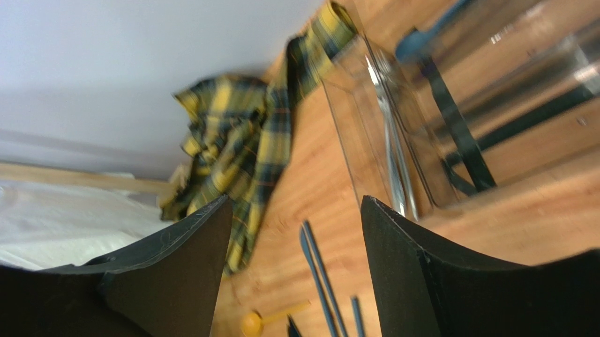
point (561,282) further from lens than point (344,40) nope
Work out how far point (228,147) is from point (221,115). Give it in millimetres. approximately 78 mm
please estimate depth for point (347,216)
Give it in millimetres. approximately 419 mm
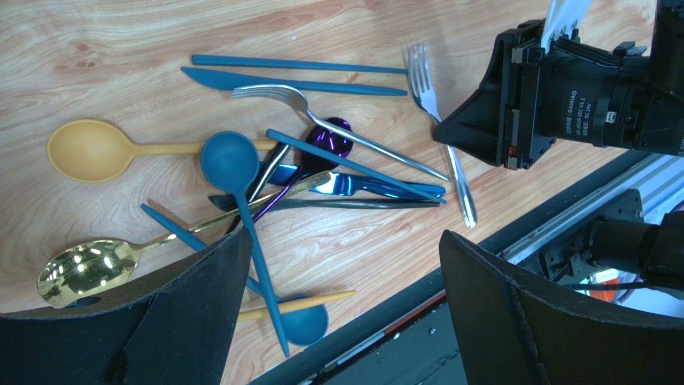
point (570,83) further from lens than point (351,367) nope
Work out how far point (328,123) is from point (570,83). Give it in millimetres. approximately 172 mm
please estimate depth for point (454,236)
Give it in millimetres. approximately 133 mm
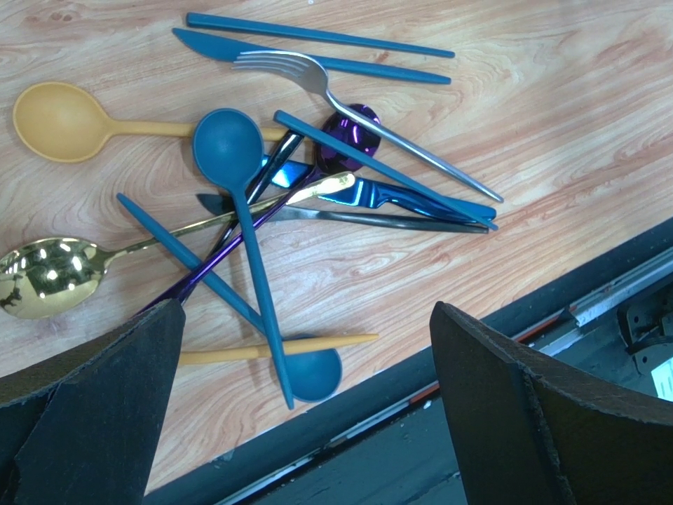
point (270,194) further from lens than point (575,121) nope
Work out how far point (472,120) is from point (214,231). Give it in millimetres. approximately 209 mm
please estimate depth for point (274,423)
Give it in millimetres. approximately 295 mm
